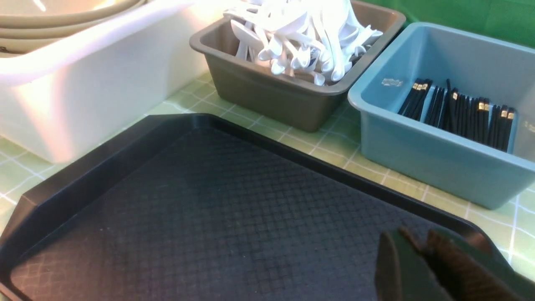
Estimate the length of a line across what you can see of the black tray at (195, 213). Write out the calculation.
Physical size ~ 38.4 cm
Edge pixels: (16, 207), (433, 207)
Apparent size = 433 - 16 = 417 px
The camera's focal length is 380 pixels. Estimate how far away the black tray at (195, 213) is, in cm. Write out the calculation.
Depth = focal length * physical size / apparent size = 380 * 38.4 / 417 = 35.0 cm
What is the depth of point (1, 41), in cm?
35.2
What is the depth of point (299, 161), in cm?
42.2
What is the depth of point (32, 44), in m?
0.35
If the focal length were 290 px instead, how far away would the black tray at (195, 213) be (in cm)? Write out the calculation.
Depth = focal length * physical size / apparent size = 290 * 38.4 / 417 = 26.7 cm
